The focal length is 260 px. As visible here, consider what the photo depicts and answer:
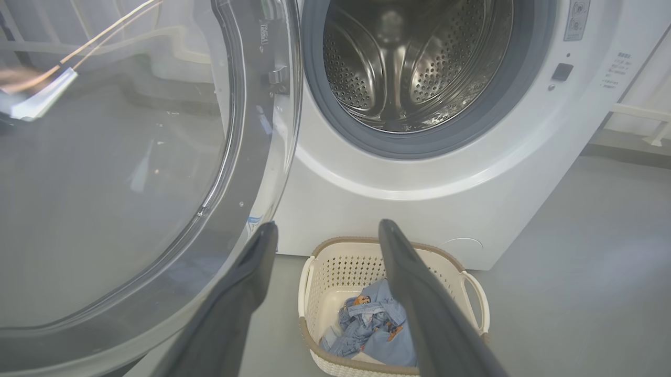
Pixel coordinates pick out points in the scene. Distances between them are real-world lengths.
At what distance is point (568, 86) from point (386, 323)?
44.3 cm

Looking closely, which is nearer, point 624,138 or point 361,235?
point 361,235

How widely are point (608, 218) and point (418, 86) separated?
0.805m

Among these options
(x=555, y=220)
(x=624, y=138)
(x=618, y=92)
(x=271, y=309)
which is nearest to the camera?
(x=618, y=92)

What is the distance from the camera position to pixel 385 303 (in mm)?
432

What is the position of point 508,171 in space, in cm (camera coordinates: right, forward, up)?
(28.1, 41.4, 1.9)

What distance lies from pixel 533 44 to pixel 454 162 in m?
0.188

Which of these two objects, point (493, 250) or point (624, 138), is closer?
point (493, 250)

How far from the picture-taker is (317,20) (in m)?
0.309

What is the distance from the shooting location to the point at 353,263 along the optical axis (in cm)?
51.1

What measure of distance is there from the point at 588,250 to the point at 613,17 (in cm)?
66.8

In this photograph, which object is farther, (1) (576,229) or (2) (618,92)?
(1) (576,229)

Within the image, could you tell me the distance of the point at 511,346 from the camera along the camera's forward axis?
1.532 feet

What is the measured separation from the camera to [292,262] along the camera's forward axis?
579mm

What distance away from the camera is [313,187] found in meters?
0.448

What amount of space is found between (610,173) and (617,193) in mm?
194

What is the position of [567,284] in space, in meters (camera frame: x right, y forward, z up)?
(0.549, 0.587, -0.238)

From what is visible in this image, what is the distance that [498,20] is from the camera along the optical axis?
354 millimetres

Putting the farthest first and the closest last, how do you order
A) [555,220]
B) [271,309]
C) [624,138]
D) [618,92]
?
[624,138] → [555,220] → [271,309] → [618,92]

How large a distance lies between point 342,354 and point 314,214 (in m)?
0.235

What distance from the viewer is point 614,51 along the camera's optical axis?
29.8 centimetres

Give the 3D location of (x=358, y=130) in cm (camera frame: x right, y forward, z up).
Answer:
(3.9, 41.4, 8.4)

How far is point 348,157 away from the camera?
429 millimetres
